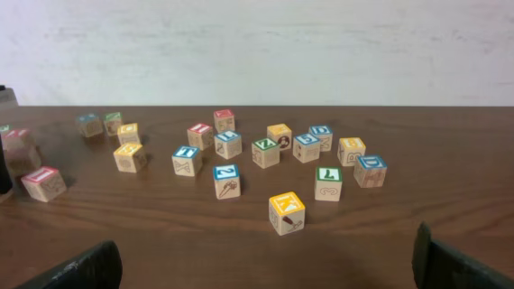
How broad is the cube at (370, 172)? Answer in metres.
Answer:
about 0.039 m
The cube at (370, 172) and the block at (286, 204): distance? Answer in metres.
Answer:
about 0.129 m
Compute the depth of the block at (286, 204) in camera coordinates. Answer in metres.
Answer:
about 0.311 m
